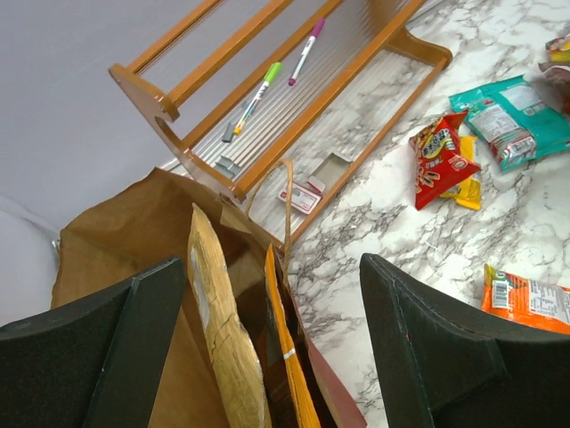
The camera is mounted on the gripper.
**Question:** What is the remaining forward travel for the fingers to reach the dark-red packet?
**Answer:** ~290 millimetres

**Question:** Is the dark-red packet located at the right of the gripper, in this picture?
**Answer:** yep

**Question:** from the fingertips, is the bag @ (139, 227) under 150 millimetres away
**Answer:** nope

